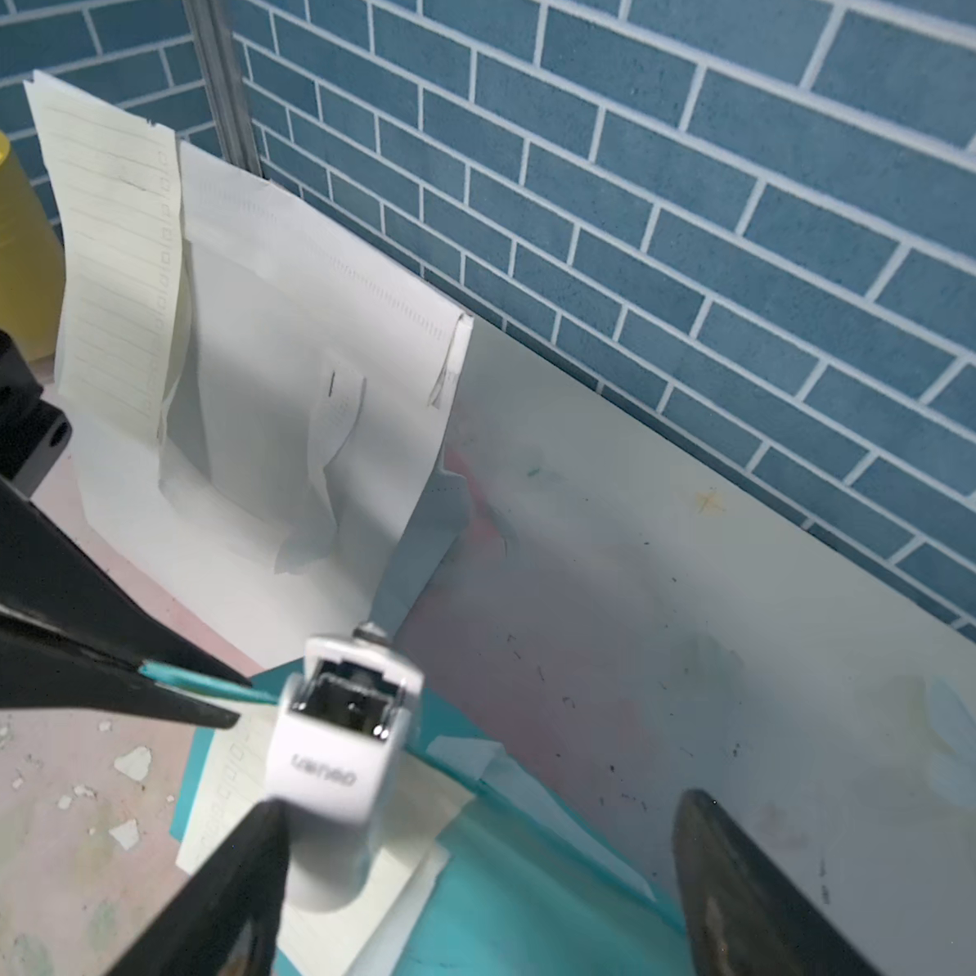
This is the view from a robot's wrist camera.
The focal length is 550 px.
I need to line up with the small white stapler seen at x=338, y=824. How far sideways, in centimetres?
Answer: Left 2.2 centimeters.
